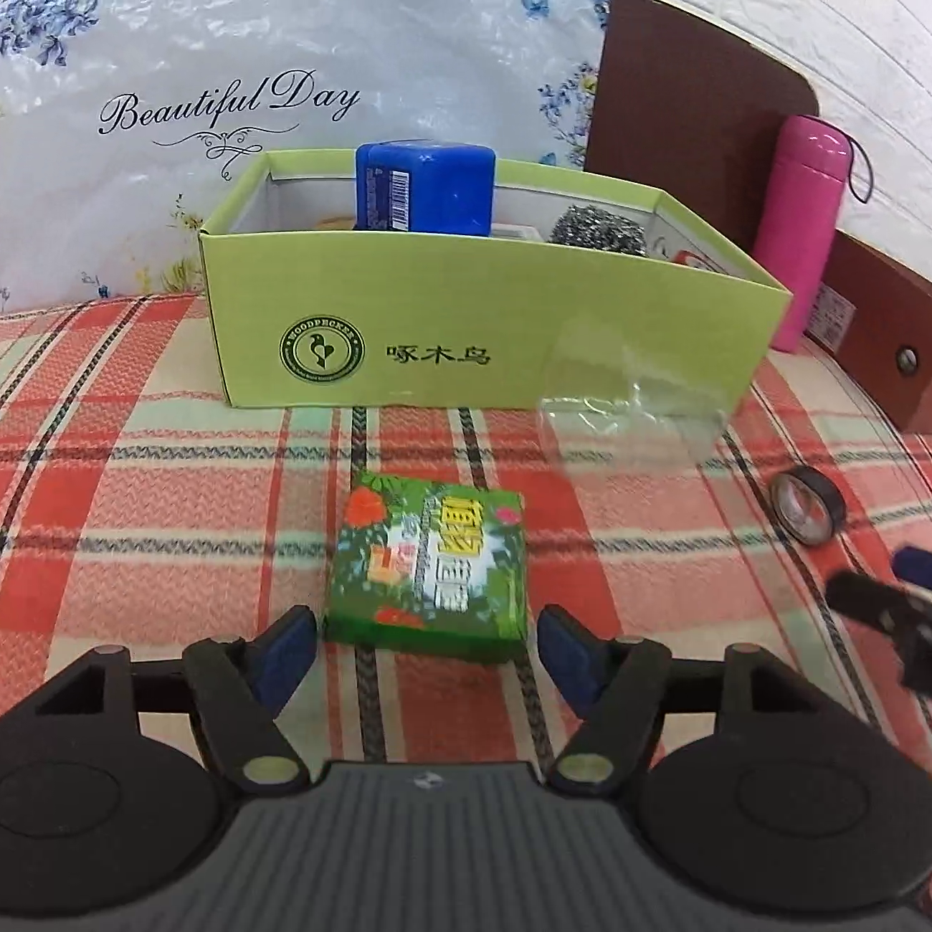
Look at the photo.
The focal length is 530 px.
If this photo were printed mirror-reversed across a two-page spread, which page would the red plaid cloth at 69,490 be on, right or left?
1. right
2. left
1

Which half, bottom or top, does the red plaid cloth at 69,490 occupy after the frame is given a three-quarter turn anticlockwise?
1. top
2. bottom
1

